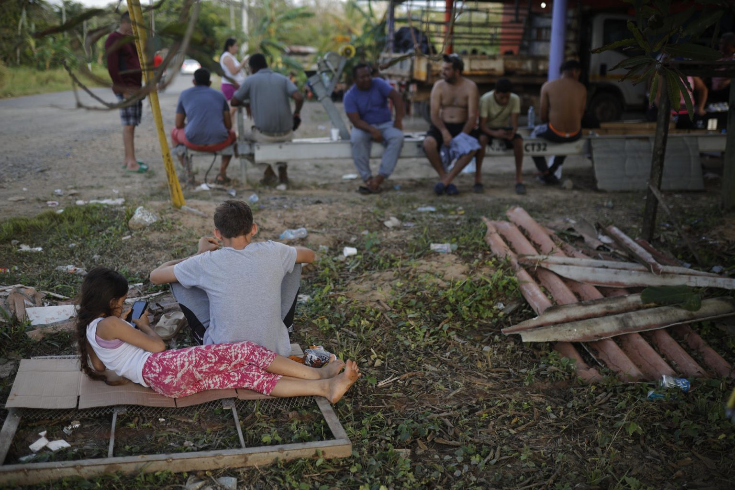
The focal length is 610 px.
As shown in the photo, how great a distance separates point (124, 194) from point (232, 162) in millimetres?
2748

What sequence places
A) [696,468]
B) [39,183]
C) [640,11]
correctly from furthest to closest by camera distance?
[39,183]
[640,11]
[696,468]

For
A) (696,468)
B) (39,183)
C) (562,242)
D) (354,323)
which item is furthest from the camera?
(39,183)

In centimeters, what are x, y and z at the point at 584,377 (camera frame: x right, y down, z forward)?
(125, 76, 350)

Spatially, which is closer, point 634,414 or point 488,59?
point 634,414

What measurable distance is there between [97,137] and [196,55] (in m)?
9.10

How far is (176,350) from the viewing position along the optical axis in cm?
294

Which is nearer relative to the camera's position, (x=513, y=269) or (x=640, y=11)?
(x=640, y=11)

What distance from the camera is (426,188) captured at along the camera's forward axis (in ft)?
25.2

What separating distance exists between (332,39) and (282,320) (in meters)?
18.9

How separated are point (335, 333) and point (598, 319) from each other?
1.65m

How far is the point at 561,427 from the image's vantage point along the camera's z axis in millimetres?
3055

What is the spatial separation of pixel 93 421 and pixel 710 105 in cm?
1005

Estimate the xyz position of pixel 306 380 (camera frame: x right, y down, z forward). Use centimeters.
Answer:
(-31, 68, 308)

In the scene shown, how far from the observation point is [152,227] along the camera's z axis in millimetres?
5230

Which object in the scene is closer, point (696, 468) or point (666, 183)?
point (696, 468)

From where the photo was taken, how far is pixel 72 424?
2.82 metres

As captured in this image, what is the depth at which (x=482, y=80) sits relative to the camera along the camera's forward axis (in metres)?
11.1

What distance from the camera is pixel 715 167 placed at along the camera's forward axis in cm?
904

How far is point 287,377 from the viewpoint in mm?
3064

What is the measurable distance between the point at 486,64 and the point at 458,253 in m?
6.81

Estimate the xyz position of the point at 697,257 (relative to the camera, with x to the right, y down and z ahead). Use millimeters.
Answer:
(2629, 97, 4836)

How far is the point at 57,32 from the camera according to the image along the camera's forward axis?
6.75 feet
